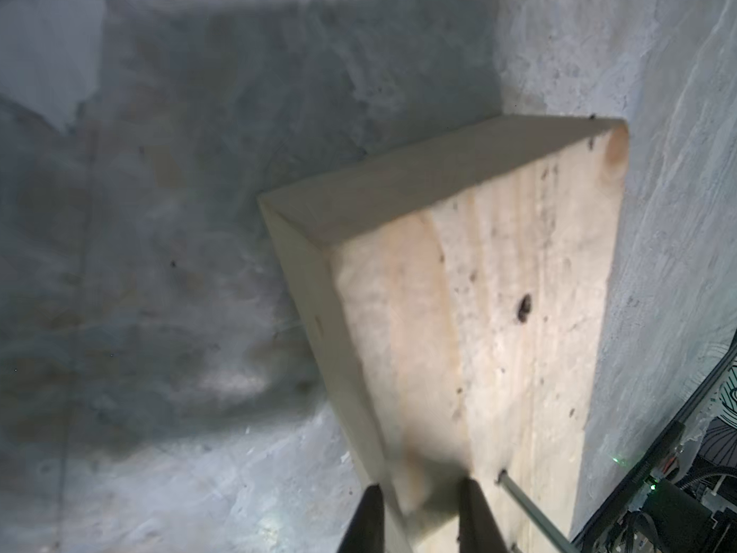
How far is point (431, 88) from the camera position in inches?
3.06

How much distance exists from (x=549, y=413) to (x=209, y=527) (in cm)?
9.3

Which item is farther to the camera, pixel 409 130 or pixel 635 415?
pixel 635 415

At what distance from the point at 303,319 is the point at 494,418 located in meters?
0.050

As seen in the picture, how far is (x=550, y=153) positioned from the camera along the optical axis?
6.3 cm

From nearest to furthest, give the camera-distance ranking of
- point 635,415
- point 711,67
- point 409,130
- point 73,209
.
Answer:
point 73,209 → point 409,130 → point 711,67 → point 635,415

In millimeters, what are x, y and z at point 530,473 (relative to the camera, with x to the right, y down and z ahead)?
(50, 57, 102)

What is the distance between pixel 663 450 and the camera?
13.98 inches

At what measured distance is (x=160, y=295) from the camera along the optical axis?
68mm

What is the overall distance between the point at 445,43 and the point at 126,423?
95 millimetres

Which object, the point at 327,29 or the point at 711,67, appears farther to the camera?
the point at 711,67

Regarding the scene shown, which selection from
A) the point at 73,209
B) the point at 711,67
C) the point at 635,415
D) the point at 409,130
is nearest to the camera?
the point at 73,209

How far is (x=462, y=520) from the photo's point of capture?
0.075 metres

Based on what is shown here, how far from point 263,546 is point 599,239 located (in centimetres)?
11.7

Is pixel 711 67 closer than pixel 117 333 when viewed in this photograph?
No

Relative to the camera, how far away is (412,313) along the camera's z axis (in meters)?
0.060

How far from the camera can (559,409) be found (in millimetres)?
99

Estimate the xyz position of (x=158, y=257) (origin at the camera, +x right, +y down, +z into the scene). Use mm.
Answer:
(-35, -3, 66)

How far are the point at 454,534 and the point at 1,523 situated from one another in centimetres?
9.0

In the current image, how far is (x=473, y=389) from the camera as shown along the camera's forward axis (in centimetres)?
7.4

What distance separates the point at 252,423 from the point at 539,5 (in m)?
0.115

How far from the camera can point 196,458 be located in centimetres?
8.2

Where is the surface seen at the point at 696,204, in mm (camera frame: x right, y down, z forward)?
(189, -39, 182)
